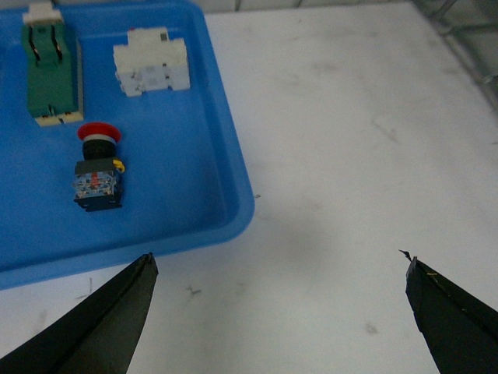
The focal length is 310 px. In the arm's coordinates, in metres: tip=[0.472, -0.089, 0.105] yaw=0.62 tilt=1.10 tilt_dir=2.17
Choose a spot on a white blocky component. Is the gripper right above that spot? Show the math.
White blocky component: at (152, 62)
Spot straight below the gripper: (241, 336)
Gap right in the picture ≈ -0.105 m
Gap up in the picture ≈ 0.249 m
Picture right, in the arm's axes = (cos(yaw), sin(yaw)) = (cos(0.62), sin(0.62)) = (0.814, 0.581)
Picture up, in the arm's axes = (-sin(yaw), cos(yaw)) = (-0.581, 0.814)
Move = gap right × picture right + gap up × picture up = -0.105 × (0.814, 0.581) + 0.249 × (-0.581, 0.814) = (-0.230, 0.142) m
Goal = tip + move = (0.472, -0.089) + (-0.230, 0.142) = (0.242, 0.053) m
Length of the move = √((-0.230)² + 0.142²) = 0.270 m
Lined up (within 0.02 m)? 0.270 ≥ 0.02, so no
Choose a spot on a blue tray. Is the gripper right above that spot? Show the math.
Blue tray: at (233, 179)
Spot straight below the gripper: (241, 336)
Gap right in the picture ≈ -0.013 m
Gap up in the picture ≈ 0.123 m
Picture right, in the arm's axes = (cos(yaw), sin(yaw)) = (cos(0.62), sin(0.62)) = (0.814, 0.581)
Picture up, in the arm's axes = (-sin(yaw), cos(yaw)) = (-0.581, 0.814)
Move = gap right × picture right + gap up × picture up = -0.013 × (0.814, 0.581) + 0.123 × (-0.581, 0.814) = (-0.082, 0.093) m
Goal = tip + move = (0.472, -0.089) + (-0.082, 0.093) = (0.390, 0.004) m
Length of the move = √((-0.082)² + 0.093²) = 0.124 m
Lined up (within 0.02 m)? 0.124 ≥ 0.02, so no
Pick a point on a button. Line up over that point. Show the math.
Button: at (97, 167)
Spot straight below the gripper: (241, 336)
Gap right in the picture ≈ -0.132 m
Gap up in the picture ≈ 0.124 m
Picture right, in the arm's axes = (cos(yaw), sin(yaw)) = (cos(0.62), sin(0.62)) = (0.814, 0.581)
Picture up, in the arm's axes = (-sin(yaw), cos(yaw)) = (-0.581, 0.814)
Move = gap right × picture right + gap up × picture up = -0.132 × (0.814, 0.581) + 0.124 × (-0.581, 0.814) = (-0.179, 0.024) m
Goal = tip + move = (0.472, -0.089) + (-0.179, 0.024) = (0.293, -0.065) m
Length of the move = √((-0.179)² + 0.024²) = 0.181 m
Already lined up (within 0.02 m)? 0.181 ≥ 0.02, so no
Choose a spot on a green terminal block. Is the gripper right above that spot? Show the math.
Green terminal block: at (54, 74)
Spot straight below the gripper: (241, 336)
Gap right in the picture ≈ -0.202 m
Gap up in the picture ≈ 0.230 m
Picture right, in the arm's axes = (cos(yaw), sin(yaw)) = (cos(0.62), sin(0.62)) = (0.814, 0.581)
Picture up, in the arm's axes = (-sin(yaw), cos(yaw)) = (-0.581, 0.814)
Move = gap right × picture right + gap up × picture up = -0.202 × (0.814, 0.581) + 0.230 × (-0.581, 0.814) = (-0.298, 0.070) m
Goal = tip + move = (0.472, -0.089) + (-0.298, 0.070) = (0.174, -0.019) m
Length of the move = √((-0.298)² + 0.070²) = 0.306 m
Lined up (within 0.02 m)? 0.306 ≥ 0.02, so no
